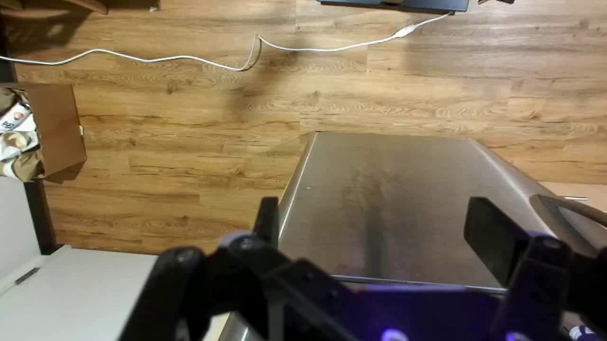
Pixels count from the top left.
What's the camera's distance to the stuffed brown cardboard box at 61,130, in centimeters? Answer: Its depth is about 155cm.
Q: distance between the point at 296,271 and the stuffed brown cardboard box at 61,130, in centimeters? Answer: They're about 182cm apart.
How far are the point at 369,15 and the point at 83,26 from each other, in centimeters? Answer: Looks like 121cm.
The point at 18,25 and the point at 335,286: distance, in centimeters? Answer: It's about 204cm.
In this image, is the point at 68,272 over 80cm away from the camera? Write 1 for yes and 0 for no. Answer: 1
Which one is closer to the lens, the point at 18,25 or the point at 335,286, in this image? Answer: Pretty sure it's the point at 335,286.
